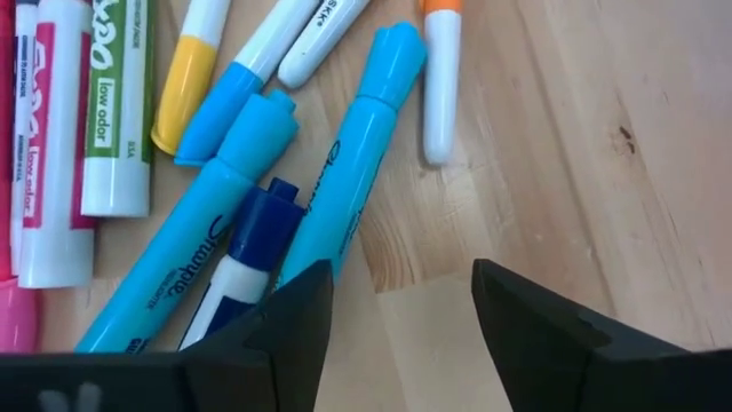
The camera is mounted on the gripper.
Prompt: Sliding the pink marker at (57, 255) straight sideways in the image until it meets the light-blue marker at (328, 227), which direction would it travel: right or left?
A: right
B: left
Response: A

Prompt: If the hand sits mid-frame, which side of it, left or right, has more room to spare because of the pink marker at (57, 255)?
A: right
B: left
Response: A

